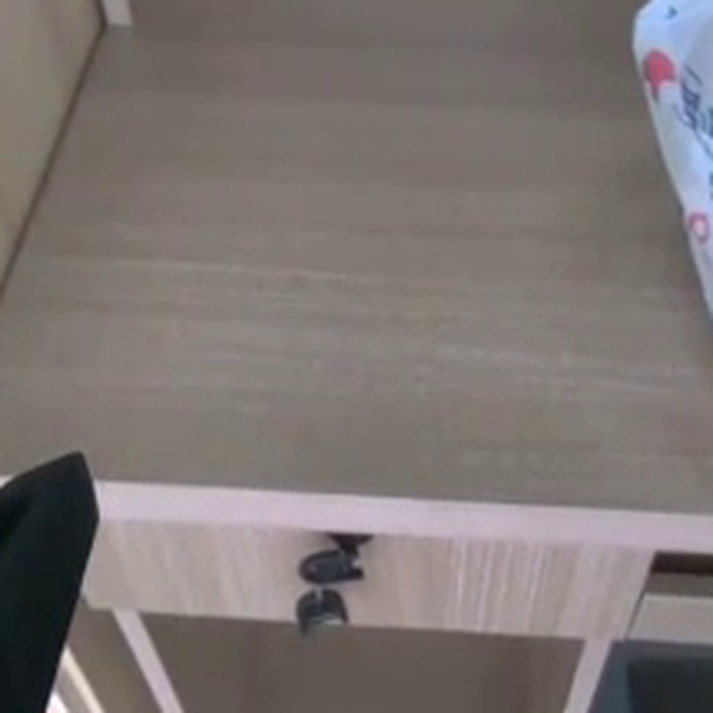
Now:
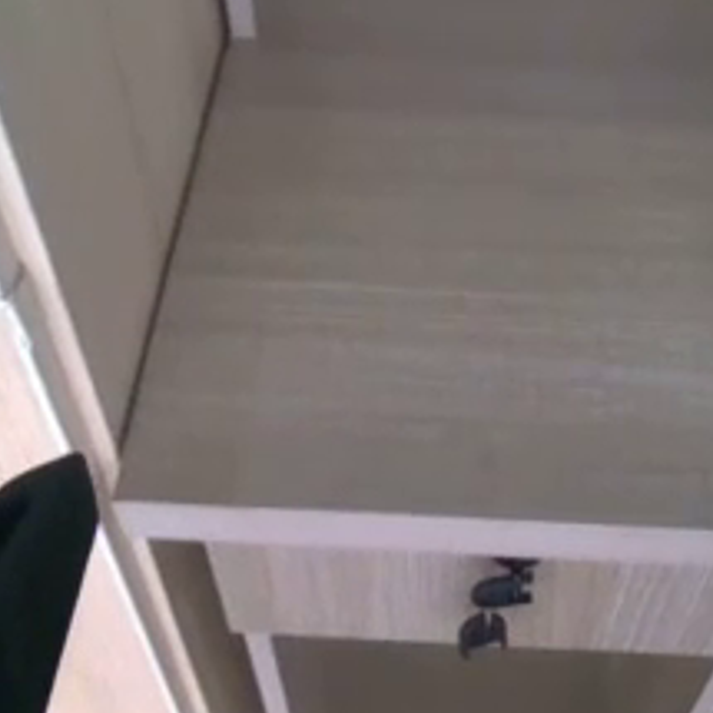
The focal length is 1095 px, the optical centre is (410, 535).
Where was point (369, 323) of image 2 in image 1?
[210, 302]
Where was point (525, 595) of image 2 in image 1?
[356, 570]
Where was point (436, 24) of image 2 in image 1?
[311, 13]
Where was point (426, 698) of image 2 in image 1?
[346, 687]
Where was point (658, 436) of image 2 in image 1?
[482, 412]
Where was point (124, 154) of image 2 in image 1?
out of view
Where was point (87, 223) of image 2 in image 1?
out of view
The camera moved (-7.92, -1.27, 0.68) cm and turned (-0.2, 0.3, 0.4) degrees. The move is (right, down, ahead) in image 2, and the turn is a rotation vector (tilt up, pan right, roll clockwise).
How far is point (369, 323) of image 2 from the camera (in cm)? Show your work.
Match in image 1: (210, 302)
Lens distortion: small
Corrected for the turn = (210, 302) rotated by (0.2, -0.3, -0.4) degrees = (202, 299)
Parallax in x = 202 - 369 = -167 px
Pixels from centre = 202 - 410 = -208 px
Depth = (focal length · move right - pixels from centre · move ahead) / parallax = (1095 · (-7.92) - (-208) · 0.68) / (-167) = (-8672.4 - (-141.44)) / (-167) = -8530.96 / (-167) = 51.1 cm
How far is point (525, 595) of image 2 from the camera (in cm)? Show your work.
Match in image 1: (356, 570)
Lens distortion: small
Corrected for the turn = (356, 570) rotated by (0.2, -0.3, -0.4) degrees = (350, 567)
Parallax in x = 350 - 525 = -175 px
Pixels from centre = 350 - 410 = -60 px
Depth = (focal length · move right - pixels from centre · move ahead) / parallax = (1095 · (-7.92) - (-60) · 0.68) / (-175) = (-8672.4 - (-40.8)) / (-175) = -8631.6 / (-175) = 49.3 cm
